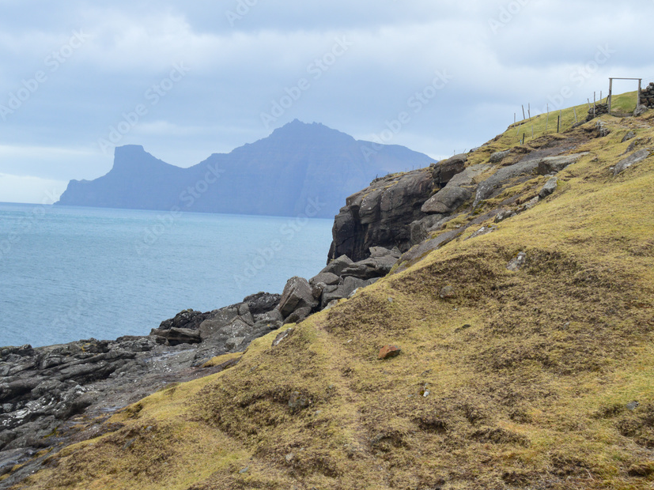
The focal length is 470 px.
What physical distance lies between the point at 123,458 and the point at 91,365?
28473mm

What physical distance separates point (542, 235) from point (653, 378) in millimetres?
9731

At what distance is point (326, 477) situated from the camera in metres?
11.3

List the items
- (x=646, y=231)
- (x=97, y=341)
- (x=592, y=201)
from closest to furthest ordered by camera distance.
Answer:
(x=646, y=231) → (x=592, y=201) → (x=97, y=341)

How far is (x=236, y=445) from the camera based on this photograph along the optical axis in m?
14.7

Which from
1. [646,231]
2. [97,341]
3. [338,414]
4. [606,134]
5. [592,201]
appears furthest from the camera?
[97,341]

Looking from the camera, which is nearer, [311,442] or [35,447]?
[311,442]

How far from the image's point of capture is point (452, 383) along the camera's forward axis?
1352 cm

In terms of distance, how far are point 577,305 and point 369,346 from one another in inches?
279

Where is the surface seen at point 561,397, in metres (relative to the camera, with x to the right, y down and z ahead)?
(5.74, 3.74, 11.34)

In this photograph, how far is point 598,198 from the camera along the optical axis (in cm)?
2212

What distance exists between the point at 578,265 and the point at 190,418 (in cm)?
1476

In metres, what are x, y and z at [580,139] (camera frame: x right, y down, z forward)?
(24.92, -10.39, 45.34)

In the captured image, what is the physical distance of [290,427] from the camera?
46.7ft

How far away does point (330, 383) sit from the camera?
15.3 meters

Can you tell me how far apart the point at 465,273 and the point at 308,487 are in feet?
35.8

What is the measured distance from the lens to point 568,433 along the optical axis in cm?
999

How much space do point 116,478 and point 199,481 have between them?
142 inches

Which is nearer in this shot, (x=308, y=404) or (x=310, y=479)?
(x=310, y=479)

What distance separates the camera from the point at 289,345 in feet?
62.2

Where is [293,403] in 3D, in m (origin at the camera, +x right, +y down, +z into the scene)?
(-1.04, 5.05, 15.25)

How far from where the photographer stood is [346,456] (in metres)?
11.8

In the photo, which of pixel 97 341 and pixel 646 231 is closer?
pixel 646 231
